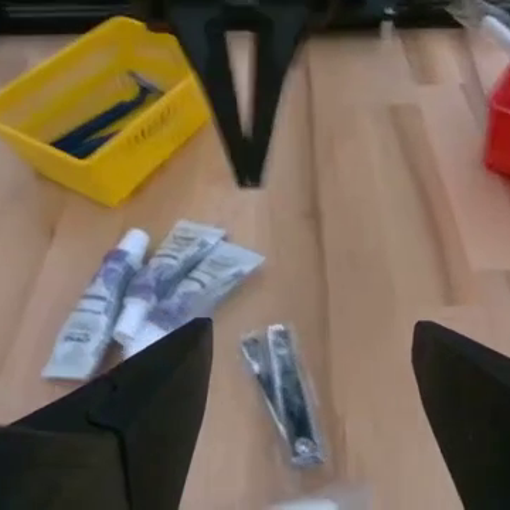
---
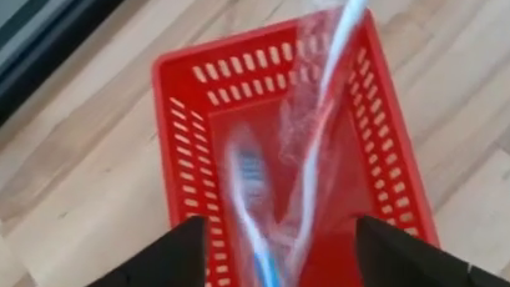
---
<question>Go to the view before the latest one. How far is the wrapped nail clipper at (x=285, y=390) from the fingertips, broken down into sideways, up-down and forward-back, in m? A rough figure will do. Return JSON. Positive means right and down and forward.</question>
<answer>{"right_m": -0.01, "down_m": 0.09, "forward_m": 0.10}</answer>
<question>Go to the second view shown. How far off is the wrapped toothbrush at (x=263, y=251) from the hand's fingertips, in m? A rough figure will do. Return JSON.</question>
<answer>{"value_m": 0.08}</answer>
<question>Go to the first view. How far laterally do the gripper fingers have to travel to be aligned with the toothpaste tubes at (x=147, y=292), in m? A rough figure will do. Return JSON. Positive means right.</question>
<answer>{"right_m": -0.08}</answer>
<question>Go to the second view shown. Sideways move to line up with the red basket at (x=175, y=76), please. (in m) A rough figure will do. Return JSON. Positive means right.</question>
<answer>{"right_m": -0.05}</answer>
